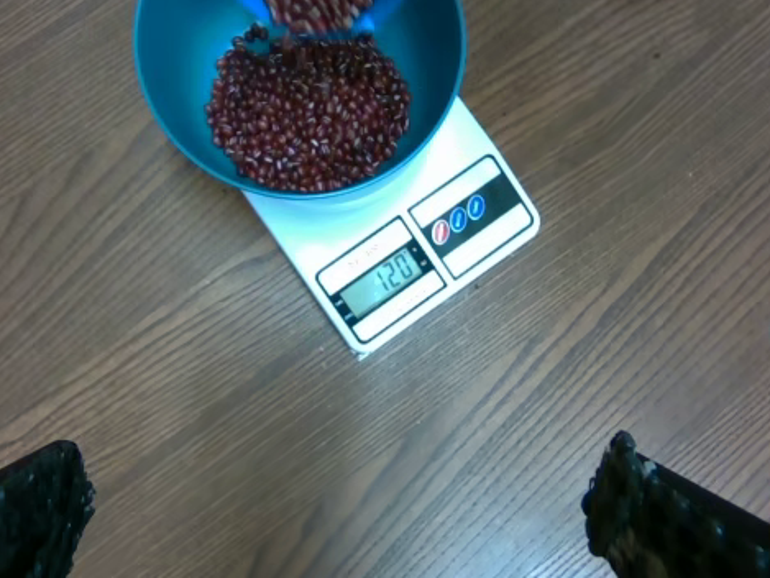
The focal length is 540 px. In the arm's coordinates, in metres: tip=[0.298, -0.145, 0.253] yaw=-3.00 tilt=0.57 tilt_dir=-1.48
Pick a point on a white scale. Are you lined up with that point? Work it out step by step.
White scale: pixel (513, 217)
Spot straight below the gripper: (334, 378)
Offset right in the picture ≈ 0.117 m
Offset up in the picture ≈ 0.107 m
Picture right, in the arm's axes = (cos(yaw), sin(yaw)) = (cos(-3.00), sin(-3.00)) = (-0.990, -0.141)
Picture up, in the arm's axes = (-sin(yaw), cos(yaw)) = (0.141, -0.990)
Move = offset right × picture right + offset up × picture up = 0.117 × (-0.990, -0.141) + 0.107 × (0.141, -0.990) = (-0.101, -0.122) m
New position = tip + move = (0.298, -0.145) + (-0.101, -0.122) = (0.197, -0.267) m
Distance to move = √((-0.101)² + (-0.122)²) = 0.158 m
Lined up (within 0.02 m)? 0.158 ≥ 0.02, so no
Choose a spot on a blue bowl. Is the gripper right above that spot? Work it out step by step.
Blue bowl: pixel (176, 68)
Spot straight below the gripper: (334, 378)
Offset right in the picture ≈ -0.092 m
Offset up in the picture ≈ 0.176 m
Picture right, in the arm's axes = (cos(yaw), sin(yaw)) = (cos(-3.00), sin(-3.00)) = (-0.990, -0.141)
Picture up, in the arm's axes = (-sin(yaw), cos(yaw)) = (0.141, -0.990)
Move = offset right × picture right + offset up × picture up = -0.092 × (-0.990, -0.141) + 0.176 × (0.141, -0.990) = (0.116, -0.161) m
New position = tip + move = (0.298, -0.145) + (0.116, -0.161) = (0.414, -0.306) m
Distance to move = √(0.116² + (-0.161)²) = 0.198 m
Lined up (within 0.02 m)? 0.198 ≥ 0.02, so no
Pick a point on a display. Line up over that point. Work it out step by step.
Display: pixel (389, 276)
Spot straight below the gripper: (334, 378)
Offset right in the picture ≈ 0.035 m
Offset up in the picture ≈ 0.067 m
Picture right, in the arm's axes = (cos(yaw), sin(yaw)) = (cos(-3.00), sin(-3.00)) = (-0.990, -0.141)
Picture up, in the arm's axes = (-sin(yaw), cos(yaw)) = (0.141, -0.990)
Move = offset right × picture right + offset up × picture up = 0.035 × (-0.990, -0.141) + 0.067 × (0.141, -0.990) = (-0.025, -0.071) m
New position = tip + move = (0.298, -0.145) + (-0.025, -0.071) = (0.273, -0.216) m
Distance to move = √((-0.025)² + (-0.071)²) = 0.075 m
Lined up to begin with (within 0.02 m)? 0.075 ≥ 0.02, so no
